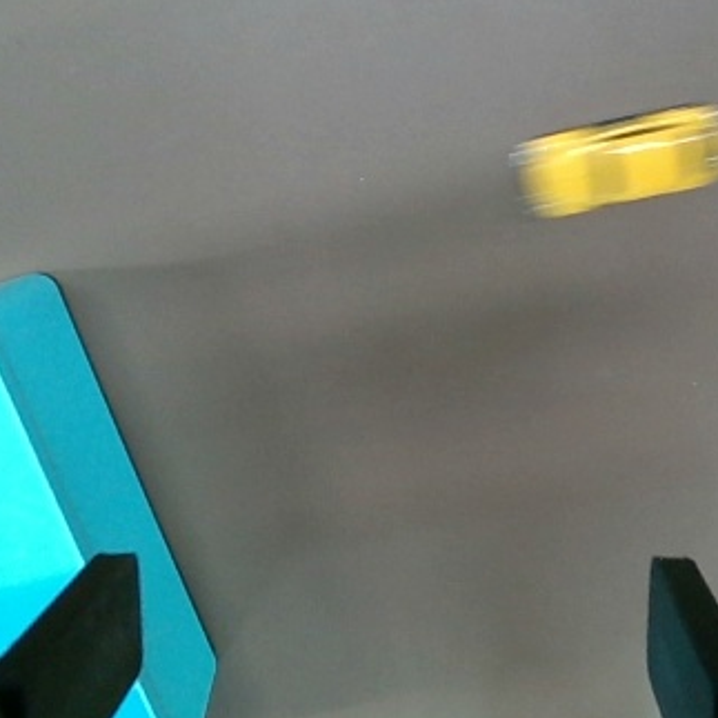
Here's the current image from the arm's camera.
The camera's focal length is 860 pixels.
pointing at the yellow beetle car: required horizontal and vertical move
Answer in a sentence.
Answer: In the wrist camera view, aligning the jaws with the yellow beetle car takes a move of 106 millimetres right and 84 millimetres up.
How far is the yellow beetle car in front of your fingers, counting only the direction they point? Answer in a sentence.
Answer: For the fingertips to be even with the yellow beetle car, the arm must advance 342 millimetres.
